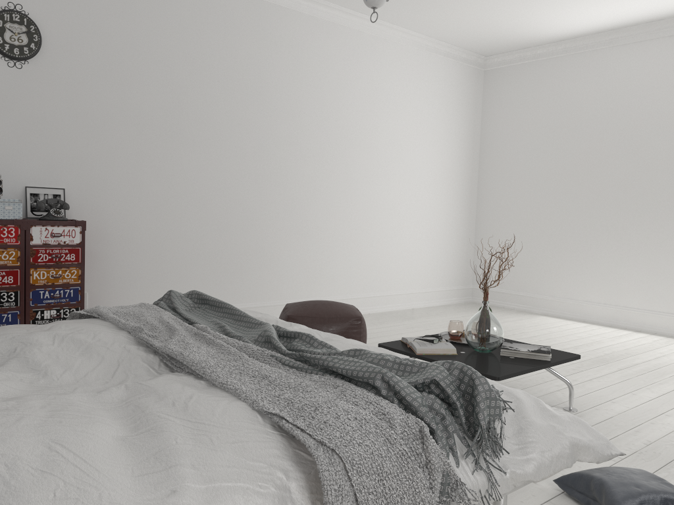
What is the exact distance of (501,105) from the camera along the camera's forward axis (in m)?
7.05

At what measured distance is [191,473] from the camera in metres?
1.18

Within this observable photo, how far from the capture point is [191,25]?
15.4 ft

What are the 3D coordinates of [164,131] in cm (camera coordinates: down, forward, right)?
(-96, 462, -137)

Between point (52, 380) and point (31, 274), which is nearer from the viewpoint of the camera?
point (52, 380)

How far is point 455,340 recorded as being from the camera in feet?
11.5

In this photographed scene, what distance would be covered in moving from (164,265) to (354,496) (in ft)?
12.3

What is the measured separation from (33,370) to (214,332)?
0.63 m

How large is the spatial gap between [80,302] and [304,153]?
2.46 m

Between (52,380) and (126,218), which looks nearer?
(52,380)

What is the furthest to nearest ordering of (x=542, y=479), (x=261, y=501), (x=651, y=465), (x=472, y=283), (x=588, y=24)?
(x=472, y=283)
(x=588, y=24)
(x=651, y=465)
(x=542, y=479)
(x=261, y=501)

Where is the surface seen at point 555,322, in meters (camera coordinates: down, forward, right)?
(0.74, 6.13, 2.29)

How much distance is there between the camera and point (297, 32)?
5377mm

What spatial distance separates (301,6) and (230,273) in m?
2.52

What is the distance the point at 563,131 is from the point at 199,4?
4.06 metres

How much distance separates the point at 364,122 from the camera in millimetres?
5999

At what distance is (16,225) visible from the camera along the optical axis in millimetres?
3735

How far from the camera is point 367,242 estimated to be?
6163 mm

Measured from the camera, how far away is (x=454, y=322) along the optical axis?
355 cm

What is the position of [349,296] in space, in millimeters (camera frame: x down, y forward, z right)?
(460, 6040, 126)

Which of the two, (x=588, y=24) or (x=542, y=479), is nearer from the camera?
(x=542, y=479)

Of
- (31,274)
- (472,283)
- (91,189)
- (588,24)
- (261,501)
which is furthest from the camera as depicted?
(472,283)

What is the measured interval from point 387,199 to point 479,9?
206 centimetres
